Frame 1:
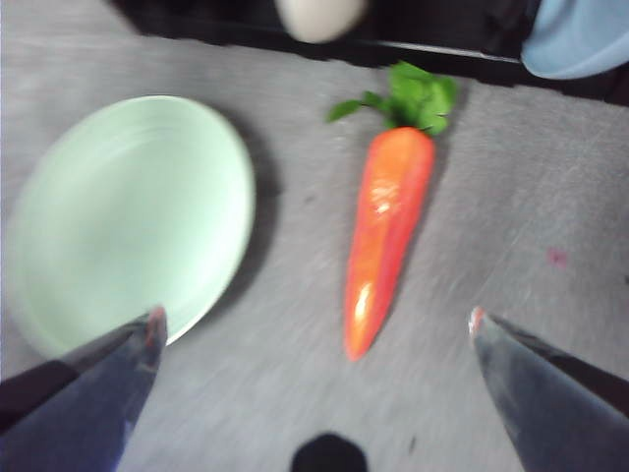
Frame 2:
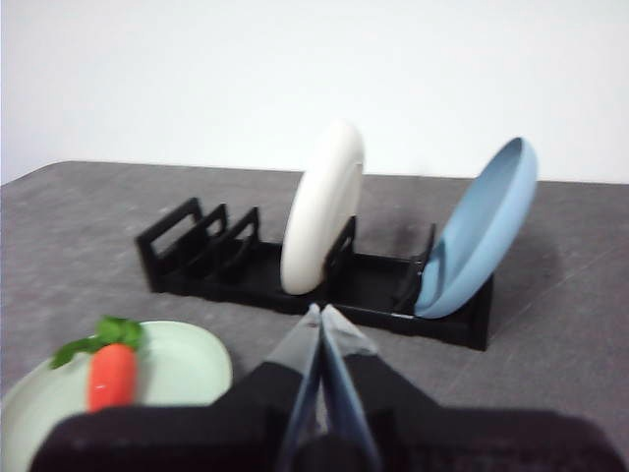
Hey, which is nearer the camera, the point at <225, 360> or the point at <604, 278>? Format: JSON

{"result": "point at <225, 360>"}

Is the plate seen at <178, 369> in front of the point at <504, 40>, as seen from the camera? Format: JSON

{"result": true}

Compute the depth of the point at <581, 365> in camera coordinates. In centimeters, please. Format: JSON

{"result_cm": 40.6}

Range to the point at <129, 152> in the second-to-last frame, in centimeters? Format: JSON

{"result_cm": 36.5}

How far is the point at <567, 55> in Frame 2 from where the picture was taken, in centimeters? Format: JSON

{"result_cm": 65.7}

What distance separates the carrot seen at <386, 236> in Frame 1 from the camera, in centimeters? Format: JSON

{"result_cm": 25.9}

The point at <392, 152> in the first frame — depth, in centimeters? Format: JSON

{"result_cm": 26.3}

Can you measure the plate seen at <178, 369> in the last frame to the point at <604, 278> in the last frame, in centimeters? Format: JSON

{"result_cm": 48.0}

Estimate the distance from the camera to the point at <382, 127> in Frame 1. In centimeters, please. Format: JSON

{"result_cm": 31.0}

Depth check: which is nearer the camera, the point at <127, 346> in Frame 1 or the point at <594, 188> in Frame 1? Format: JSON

{"result": "point at <127, 346> in Frame 1"}

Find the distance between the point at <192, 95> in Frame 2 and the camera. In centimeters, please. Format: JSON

{"result_cm": 86.5}

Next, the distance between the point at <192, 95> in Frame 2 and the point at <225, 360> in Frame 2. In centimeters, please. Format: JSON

{"result_cm": 61.8}

